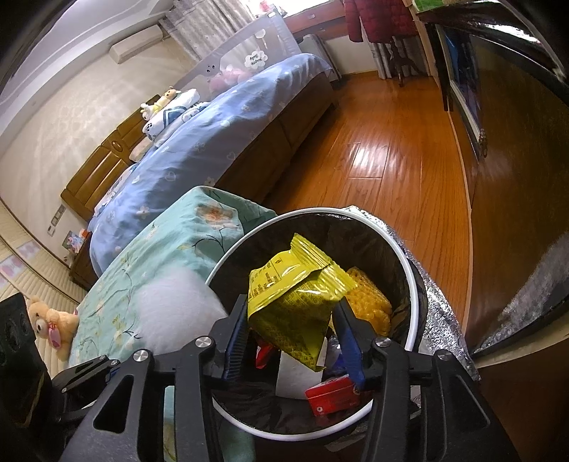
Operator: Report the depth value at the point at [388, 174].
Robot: The depth is 82.1 cm.
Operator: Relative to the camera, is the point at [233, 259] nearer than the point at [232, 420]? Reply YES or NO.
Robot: NO.
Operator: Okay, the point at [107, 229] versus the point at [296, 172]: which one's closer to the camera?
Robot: The point at [107, 229] is closer.
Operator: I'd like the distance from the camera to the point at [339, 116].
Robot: Close to 131.2 cm.
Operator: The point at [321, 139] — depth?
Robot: Looks like 121.2 cm.
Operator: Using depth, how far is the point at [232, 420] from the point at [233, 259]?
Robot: It comes to 16.2 cm.
